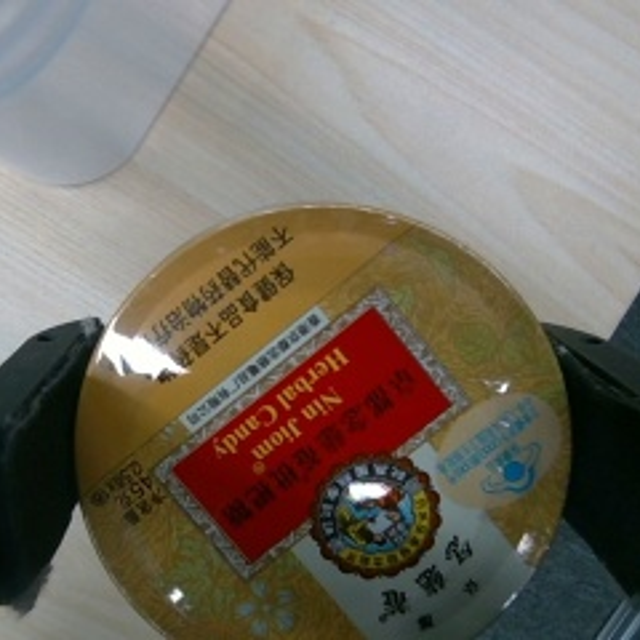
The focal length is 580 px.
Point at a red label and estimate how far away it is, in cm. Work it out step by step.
Location: (350, 406)
Endpoints: (211, 516), (411, 356)
Apparent size = √((411 - 211)² + (516 - 356)²) = 256 px
Actual size ≈ 3.1 cm
Distance from the camera = focal length · actual size / apparent size = 580 · 3.1 / 256 = 7.0 cm
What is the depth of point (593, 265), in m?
0.196
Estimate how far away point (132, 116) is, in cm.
19.2
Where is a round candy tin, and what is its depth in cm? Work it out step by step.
Location: (326, 446)
Endpoints: (78, 424), (566, 424)
Apparent size = 566 - 78 = 488 px
Actual size ≈ 5.9 cm
Distance from the camera = focal length · actual size / apparent size = 580 · 5.9 / 488 = 7.0 cm
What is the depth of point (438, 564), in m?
0.070
